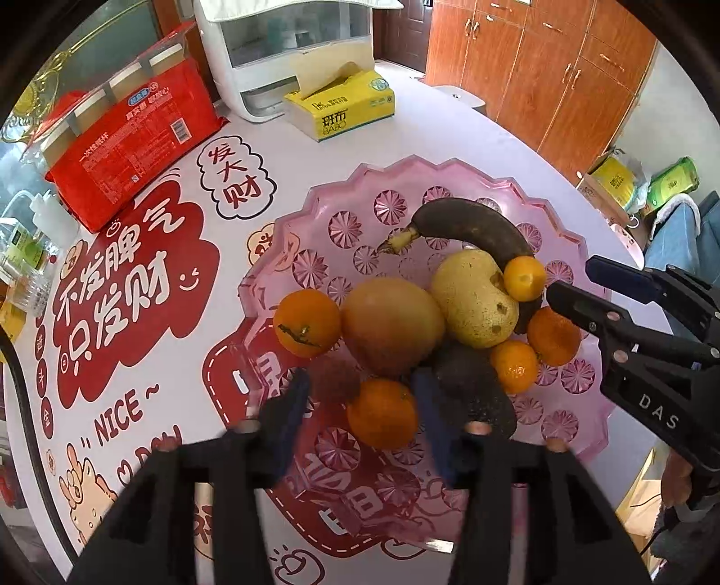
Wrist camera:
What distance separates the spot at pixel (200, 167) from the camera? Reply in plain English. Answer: Somewhere near 318 mm.
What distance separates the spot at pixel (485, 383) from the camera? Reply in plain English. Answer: Somewhere near 150 mm.
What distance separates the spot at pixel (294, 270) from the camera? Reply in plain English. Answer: Somewhere near 184 mm.
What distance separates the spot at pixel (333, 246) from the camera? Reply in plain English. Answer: Somewhere near 205 mm.
